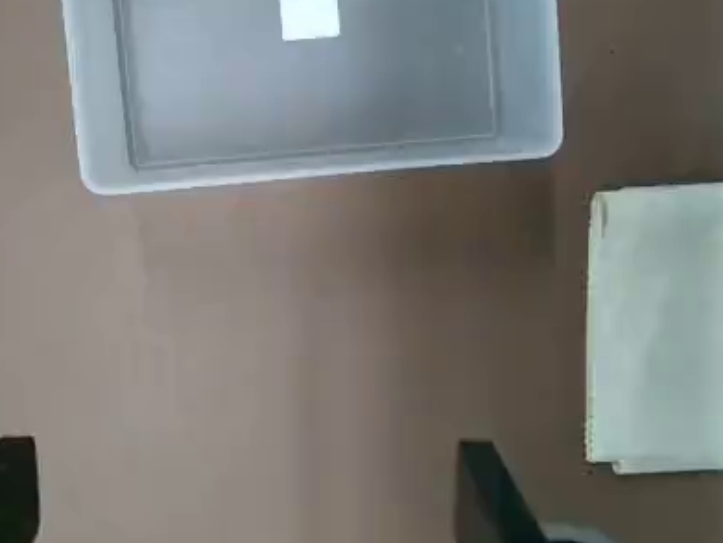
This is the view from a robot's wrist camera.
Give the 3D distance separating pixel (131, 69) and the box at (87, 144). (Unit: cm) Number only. 11.2
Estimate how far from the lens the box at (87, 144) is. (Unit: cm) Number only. 46.2
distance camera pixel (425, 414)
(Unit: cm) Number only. 61.8
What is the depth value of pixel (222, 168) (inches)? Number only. 20.8
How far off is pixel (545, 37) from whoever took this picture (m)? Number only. 0.483
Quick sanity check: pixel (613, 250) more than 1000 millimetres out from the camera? nope
